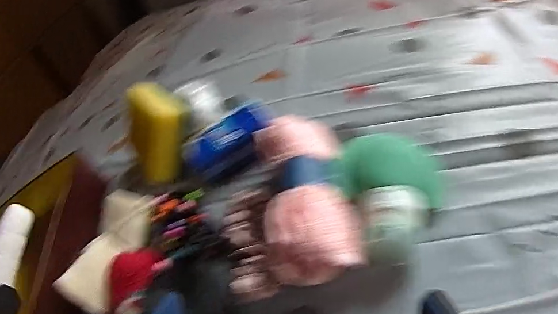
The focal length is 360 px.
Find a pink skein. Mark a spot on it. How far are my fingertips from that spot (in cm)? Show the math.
Where the fingertips would meet: at (300, 293), depth ≈ 12.9 cm
Pink skein: at (311, 226), depth ≈ 18.9 cm
Ahead = object depth - fingertip depth = 18.9 - 12.9 = 6.0 cm
Right of the fingertips ≈ 0.6 cm
Down from the fingertips ≈ -2.0 cm
Total distance = √(ahead² + right² + down²) = √(6.0² + 0.6² + (-2.0)²) = 6.4 cm
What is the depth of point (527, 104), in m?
0.235
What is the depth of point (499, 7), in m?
0.318
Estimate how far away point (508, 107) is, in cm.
24.0
